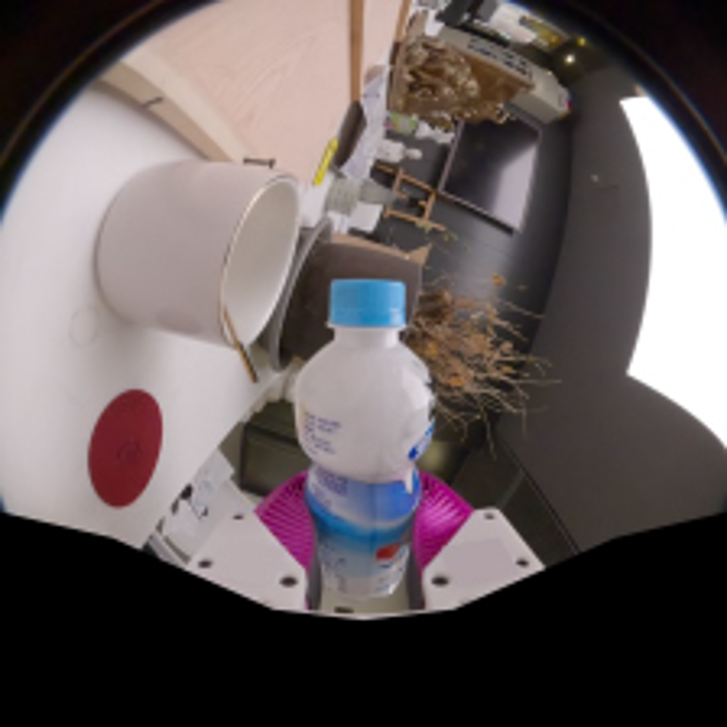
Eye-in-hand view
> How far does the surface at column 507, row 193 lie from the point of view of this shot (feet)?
7.0
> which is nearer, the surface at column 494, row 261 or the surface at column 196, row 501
surface at column 196, row 501
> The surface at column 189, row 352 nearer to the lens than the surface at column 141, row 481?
Nope
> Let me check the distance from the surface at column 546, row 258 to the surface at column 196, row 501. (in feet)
11.1
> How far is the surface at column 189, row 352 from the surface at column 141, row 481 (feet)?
0.4
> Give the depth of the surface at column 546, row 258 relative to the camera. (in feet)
7.8
